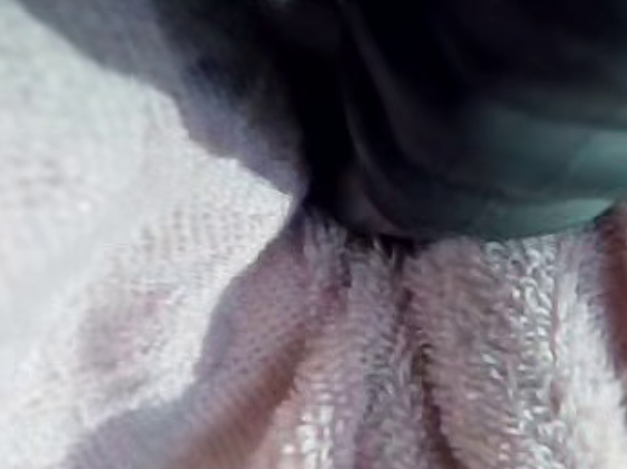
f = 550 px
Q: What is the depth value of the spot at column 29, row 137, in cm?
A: approximately 6.8 cm
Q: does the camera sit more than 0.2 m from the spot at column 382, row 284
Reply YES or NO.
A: NO
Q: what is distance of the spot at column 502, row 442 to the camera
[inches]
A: approximately 2.5 in
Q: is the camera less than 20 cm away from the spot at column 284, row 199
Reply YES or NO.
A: YES
